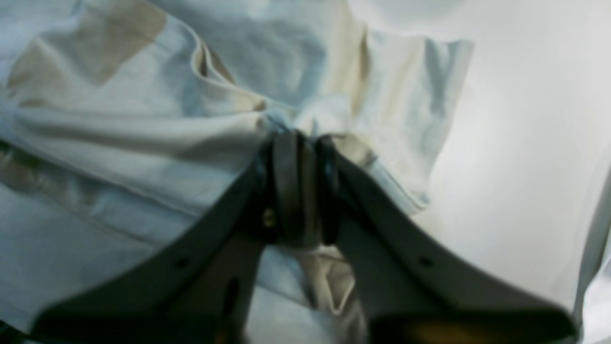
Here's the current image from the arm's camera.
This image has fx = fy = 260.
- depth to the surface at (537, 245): 7.6 inches
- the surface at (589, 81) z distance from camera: 7.1 inches
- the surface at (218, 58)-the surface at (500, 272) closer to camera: The surface at (218, 58)
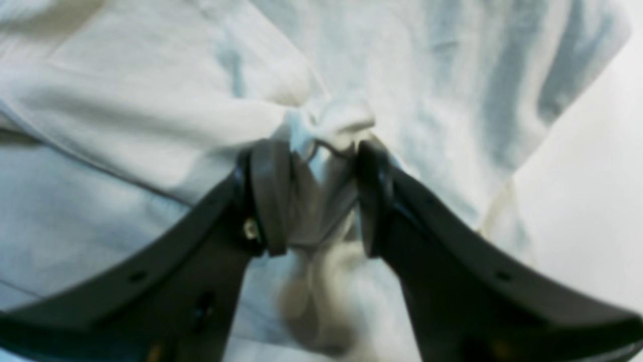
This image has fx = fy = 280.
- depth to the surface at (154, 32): 4.5 inches
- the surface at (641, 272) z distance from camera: 5.6 inches
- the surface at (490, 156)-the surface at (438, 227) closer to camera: The surface at (438, 227)
